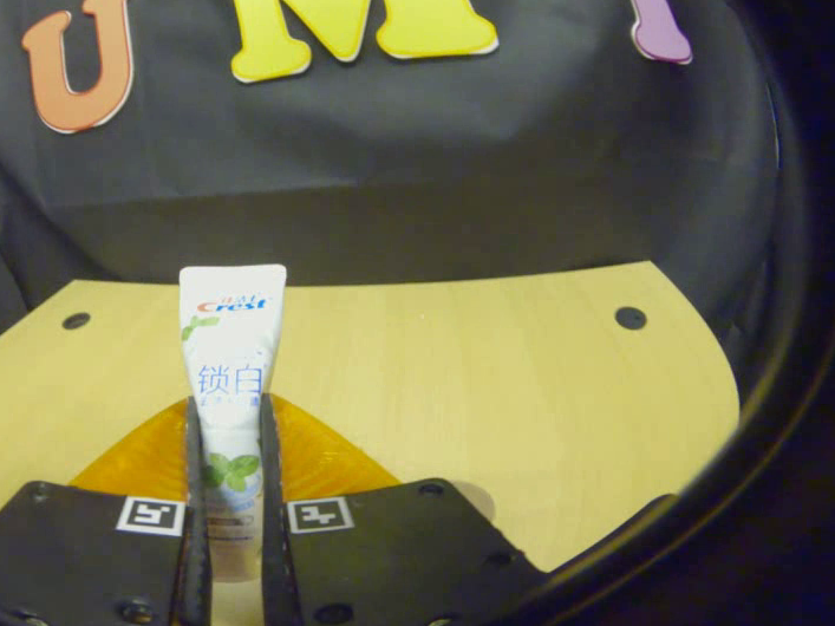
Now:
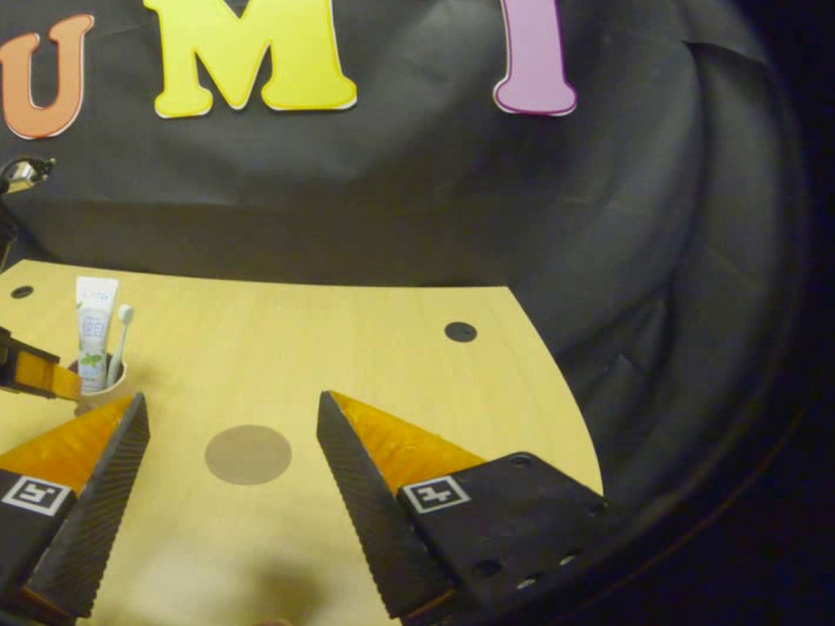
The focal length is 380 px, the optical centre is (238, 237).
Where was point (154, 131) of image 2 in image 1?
[233, 102]
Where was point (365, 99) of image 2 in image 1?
[505, 43]
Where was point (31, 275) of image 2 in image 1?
[85, 299]
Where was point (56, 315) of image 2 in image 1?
[126, 347]
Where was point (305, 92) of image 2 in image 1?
[433, 35]
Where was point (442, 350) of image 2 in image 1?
[619, 341]
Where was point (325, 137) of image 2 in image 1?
[462, 91]
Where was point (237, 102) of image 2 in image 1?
[346, 52]
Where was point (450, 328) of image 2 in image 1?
[620, 315]
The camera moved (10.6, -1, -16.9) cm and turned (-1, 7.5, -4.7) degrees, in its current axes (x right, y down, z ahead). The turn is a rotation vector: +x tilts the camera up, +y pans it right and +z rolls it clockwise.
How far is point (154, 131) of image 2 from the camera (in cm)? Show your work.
In image 1: (233, 102)
Lens distortion: too large to triangulate
Depth by eye ≈ 68.2 cm
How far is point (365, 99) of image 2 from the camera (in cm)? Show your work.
In image 1: (505, 43)
Lens distortion: too large to triangulate
Depth by eye ≈ 53.1 cm
